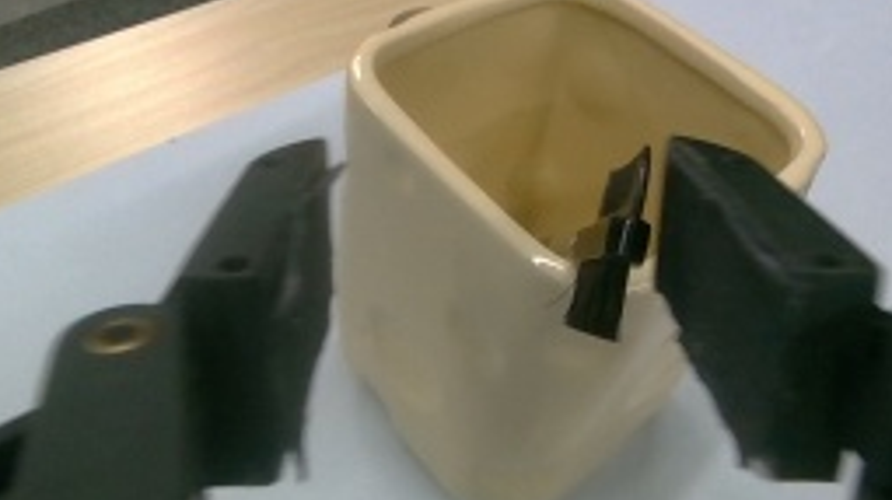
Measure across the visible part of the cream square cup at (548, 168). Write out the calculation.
Actual span ~ 12.2 cm
Edge pixels: (389, 412), (652, 12)
Apparent span = sqrt((652 - 389)**2 + (412 - 12)**2) = 479 px
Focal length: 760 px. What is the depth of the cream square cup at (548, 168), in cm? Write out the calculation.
Depth = focal length * actual span / apparent span = 760 * 12.2 / 479 = 19.4 cm
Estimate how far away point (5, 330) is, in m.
0.222
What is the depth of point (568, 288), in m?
0.125
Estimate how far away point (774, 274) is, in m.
0.073
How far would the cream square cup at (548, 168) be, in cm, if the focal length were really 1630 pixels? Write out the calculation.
Depth = focal length * actual span / apparent span = 1630 * 12.2 / 479 = 41.5 cm
